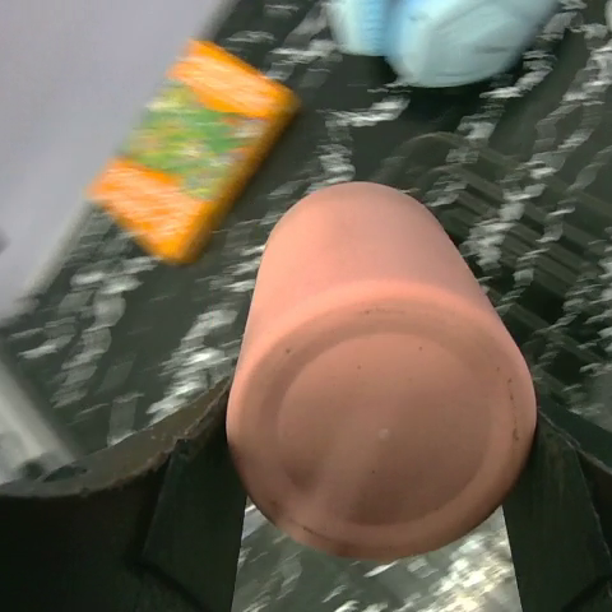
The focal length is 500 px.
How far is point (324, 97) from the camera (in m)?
0.479
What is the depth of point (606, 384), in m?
0.365
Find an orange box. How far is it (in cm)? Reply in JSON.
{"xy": [217, 115], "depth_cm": 48.7}
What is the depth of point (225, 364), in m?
0.471
